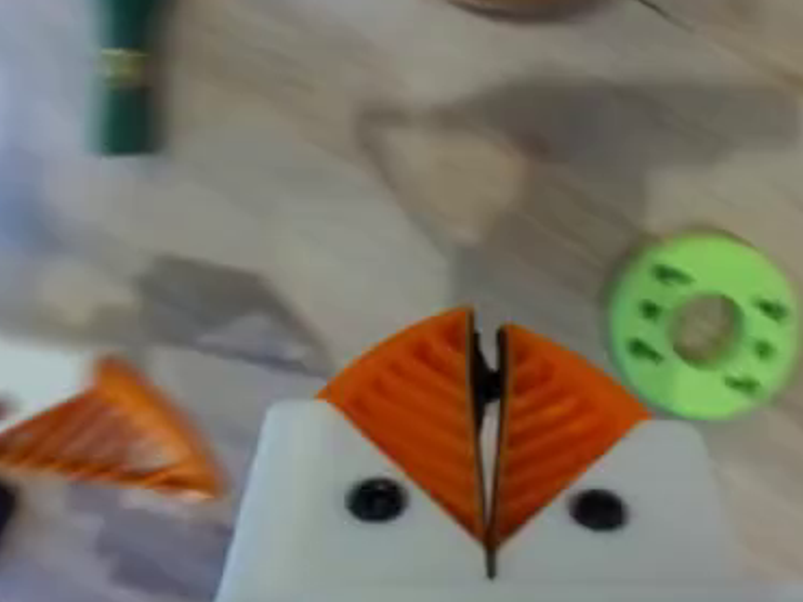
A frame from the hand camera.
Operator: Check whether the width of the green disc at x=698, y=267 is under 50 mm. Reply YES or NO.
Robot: NO.
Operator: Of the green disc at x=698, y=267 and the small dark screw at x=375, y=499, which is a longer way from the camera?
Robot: The green disc is the farther one.
